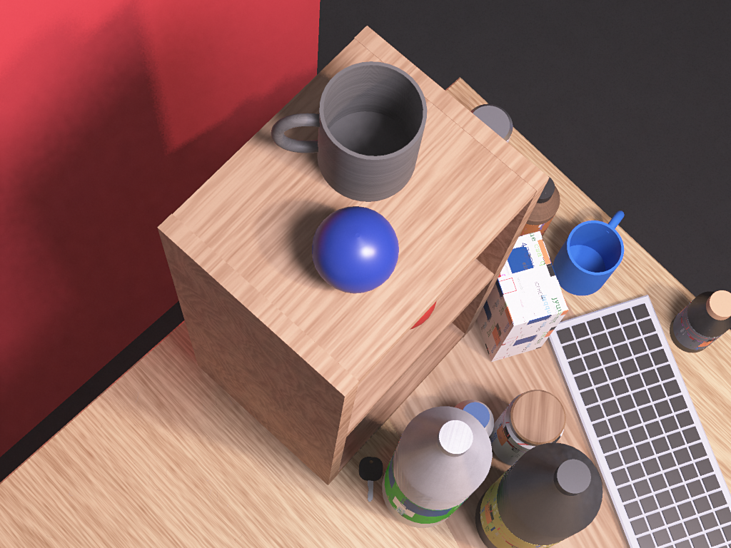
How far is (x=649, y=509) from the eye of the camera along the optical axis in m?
1.402

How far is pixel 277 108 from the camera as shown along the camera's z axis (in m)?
1.966

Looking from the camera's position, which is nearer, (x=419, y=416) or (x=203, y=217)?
(x=203, y=217)

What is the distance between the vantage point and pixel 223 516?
139.0cm

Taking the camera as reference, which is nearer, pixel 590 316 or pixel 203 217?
pixel 203 217

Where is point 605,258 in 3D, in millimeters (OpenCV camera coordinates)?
(283, -18, 1492)

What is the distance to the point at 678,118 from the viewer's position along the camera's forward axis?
2.507 meters

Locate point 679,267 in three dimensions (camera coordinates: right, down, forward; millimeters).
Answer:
(597, -12, 2410)

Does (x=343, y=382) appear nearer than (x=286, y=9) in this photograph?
Yes

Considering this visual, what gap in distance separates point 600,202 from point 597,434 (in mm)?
1084

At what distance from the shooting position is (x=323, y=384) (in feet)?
3.265

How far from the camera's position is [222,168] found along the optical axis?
3.343ft

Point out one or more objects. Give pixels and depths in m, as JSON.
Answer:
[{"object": "jar", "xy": [527, 424], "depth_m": 1.304}, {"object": "mug", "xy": [590, 254], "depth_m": 1.504}]

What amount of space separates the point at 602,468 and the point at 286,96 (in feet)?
2.712

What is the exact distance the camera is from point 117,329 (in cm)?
218.8

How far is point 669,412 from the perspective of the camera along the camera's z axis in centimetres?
143.6

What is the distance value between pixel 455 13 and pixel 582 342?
125.3cm

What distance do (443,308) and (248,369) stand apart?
0.197 meters
